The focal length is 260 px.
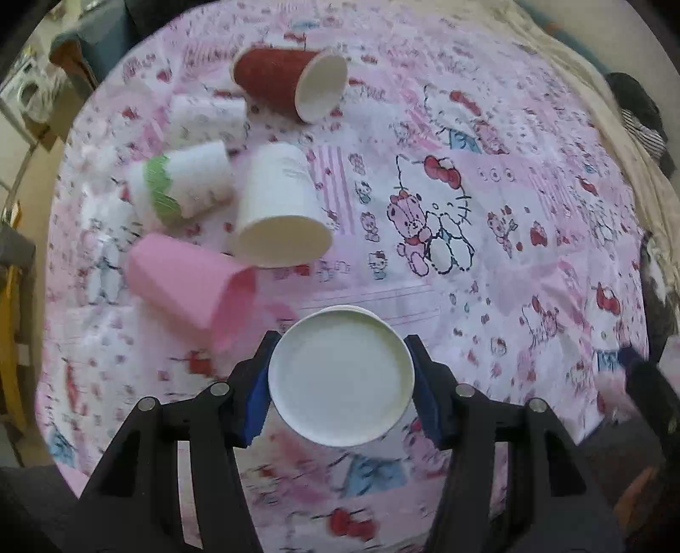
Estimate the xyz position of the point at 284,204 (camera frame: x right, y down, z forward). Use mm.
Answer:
(-35, -41, 151)

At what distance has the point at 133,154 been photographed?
203 mm

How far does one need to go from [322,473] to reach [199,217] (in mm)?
236

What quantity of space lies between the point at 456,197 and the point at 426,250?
0.078 meters

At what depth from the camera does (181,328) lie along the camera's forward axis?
0.181 meters

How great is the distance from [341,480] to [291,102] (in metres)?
0.334

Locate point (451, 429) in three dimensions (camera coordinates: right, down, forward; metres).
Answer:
(0.032, 0.045, 0.060)

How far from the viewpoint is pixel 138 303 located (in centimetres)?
17.7

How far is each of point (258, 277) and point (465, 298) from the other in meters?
0.182

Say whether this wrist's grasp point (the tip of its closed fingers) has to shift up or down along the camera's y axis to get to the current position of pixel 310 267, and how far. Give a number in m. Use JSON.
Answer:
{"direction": "up", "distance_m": 0.039}

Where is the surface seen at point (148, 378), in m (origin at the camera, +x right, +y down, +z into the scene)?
(-0.160, 0.087, 0.159)

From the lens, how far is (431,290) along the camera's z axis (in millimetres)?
219

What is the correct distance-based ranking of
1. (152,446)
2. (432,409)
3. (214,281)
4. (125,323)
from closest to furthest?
1. (152,446)
2. (432,409)
3. (214,281)
4. (125,323)

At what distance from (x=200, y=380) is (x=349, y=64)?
0.431 meters

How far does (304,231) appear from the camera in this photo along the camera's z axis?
0.542ft

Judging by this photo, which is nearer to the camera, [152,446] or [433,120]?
[152,446]

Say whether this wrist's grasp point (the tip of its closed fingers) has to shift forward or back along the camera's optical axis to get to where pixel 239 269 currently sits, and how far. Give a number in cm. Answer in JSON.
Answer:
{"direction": "forward", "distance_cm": 2.3}

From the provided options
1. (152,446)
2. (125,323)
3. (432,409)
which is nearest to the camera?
(152,446)

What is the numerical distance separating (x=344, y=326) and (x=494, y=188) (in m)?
0.270

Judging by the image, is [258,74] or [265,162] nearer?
[265,162]

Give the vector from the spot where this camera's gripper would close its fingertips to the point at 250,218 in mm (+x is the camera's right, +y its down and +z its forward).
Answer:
(-55, -68, 19)

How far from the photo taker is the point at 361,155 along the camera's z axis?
0.252m

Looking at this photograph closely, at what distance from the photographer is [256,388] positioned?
7.9cm

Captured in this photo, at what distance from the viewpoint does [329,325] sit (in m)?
0.095

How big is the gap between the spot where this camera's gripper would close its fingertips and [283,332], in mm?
80

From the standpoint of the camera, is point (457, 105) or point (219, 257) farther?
point (457, 105)

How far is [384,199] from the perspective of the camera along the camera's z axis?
240 millimetres
